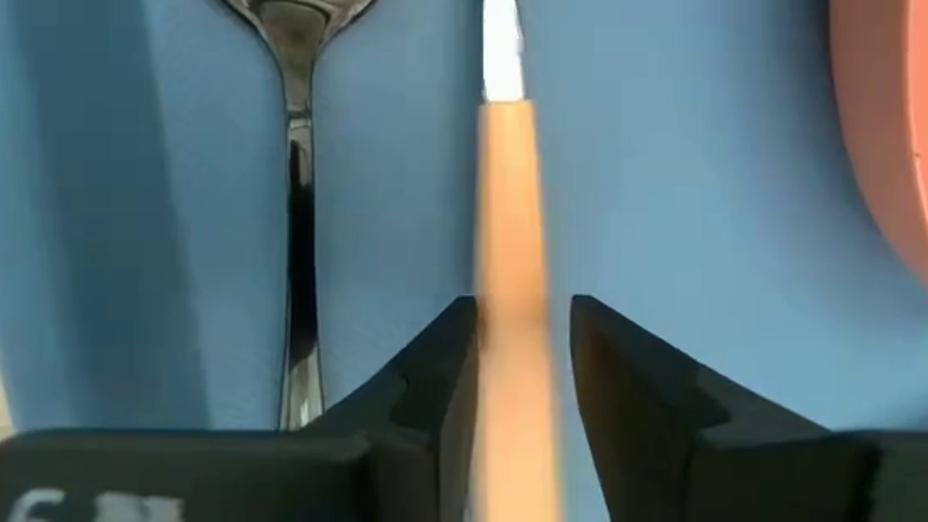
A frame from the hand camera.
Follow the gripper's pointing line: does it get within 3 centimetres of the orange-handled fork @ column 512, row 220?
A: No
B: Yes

B

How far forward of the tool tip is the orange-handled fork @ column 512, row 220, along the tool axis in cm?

0.6 centimetres

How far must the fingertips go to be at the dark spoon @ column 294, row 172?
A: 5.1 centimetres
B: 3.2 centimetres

A

